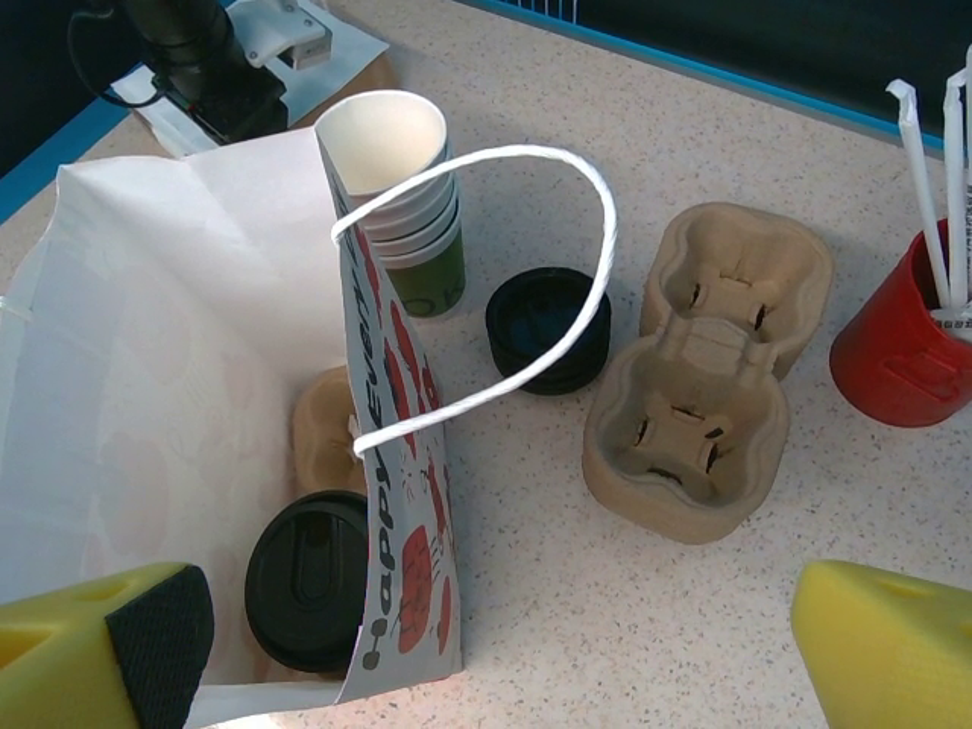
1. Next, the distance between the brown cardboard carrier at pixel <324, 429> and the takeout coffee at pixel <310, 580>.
15.0 cm.
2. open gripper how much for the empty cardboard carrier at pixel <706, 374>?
9.3 cm.
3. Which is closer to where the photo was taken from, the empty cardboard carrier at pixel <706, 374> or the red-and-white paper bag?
The red-and-white paper bag.
